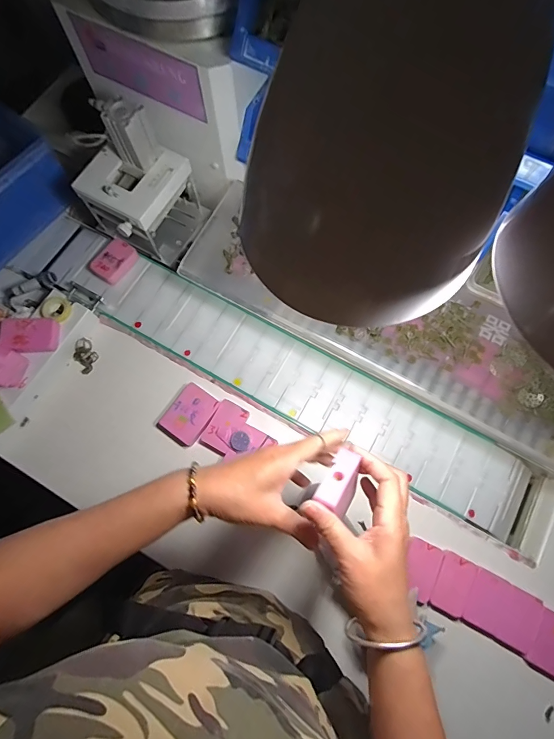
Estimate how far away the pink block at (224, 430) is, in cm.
56.8
